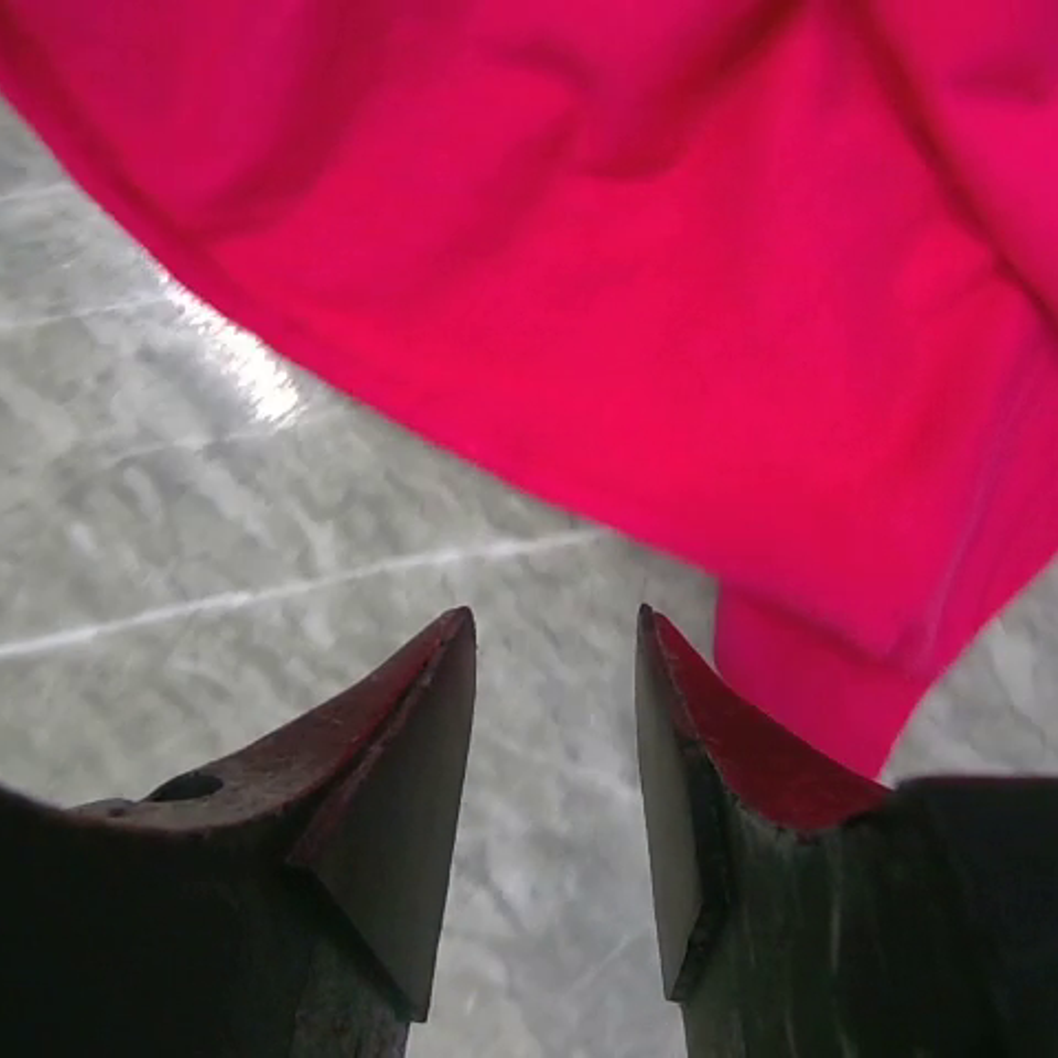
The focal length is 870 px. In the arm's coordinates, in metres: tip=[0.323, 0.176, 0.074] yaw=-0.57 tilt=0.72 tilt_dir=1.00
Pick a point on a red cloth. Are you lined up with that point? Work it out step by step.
Red cloth: at (832, 296)
Where the gripper would land if it went straight down: (562, 555)
Gap right in the image ≈ 0.064 m
Gap up in the image ≈ 0.062 m
Image right, in the arm's axes = (cos(yaw), sin(yaw)) = (cos(-0.57), sin(-0.57)) = (0.842, -0.540)
Image up, in the arm's axes = (-sin(yaw), cos(yaw)) = (0.540, 0.842)
Move = gap right × image right + gap up × image up = 0.064 × (0.842, -0.540) + 0.062 × (0.540, 0.842) = (0.087, 0.018) m
New position = tip + move = (0.323, 0.176) + (0.087, 0.018) = (0.410, 0.194) m
Distance to move = √(0.087² + 0.018²) = 0.089 m
Lined up (within 0.02 m)? 0.089 ≥ 0.02, so no
